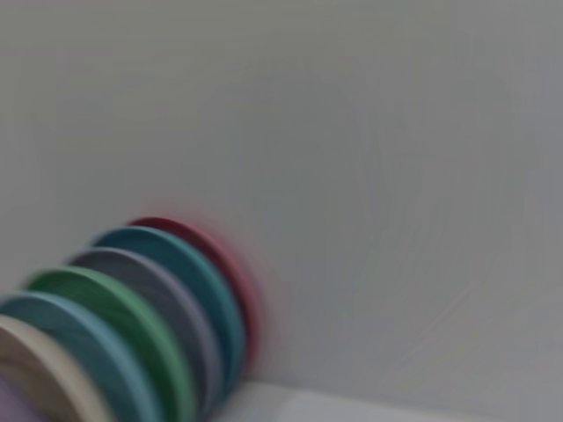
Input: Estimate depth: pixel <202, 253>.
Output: 464 mm
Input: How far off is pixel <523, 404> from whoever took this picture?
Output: 423 mm
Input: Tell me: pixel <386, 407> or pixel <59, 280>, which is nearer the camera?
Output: pixel <59, 280>
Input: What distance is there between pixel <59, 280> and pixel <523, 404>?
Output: 369 mm
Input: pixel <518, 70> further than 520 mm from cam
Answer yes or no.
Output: no
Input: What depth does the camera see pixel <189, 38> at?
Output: 415 mm
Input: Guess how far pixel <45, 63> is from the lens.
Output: 473 mm
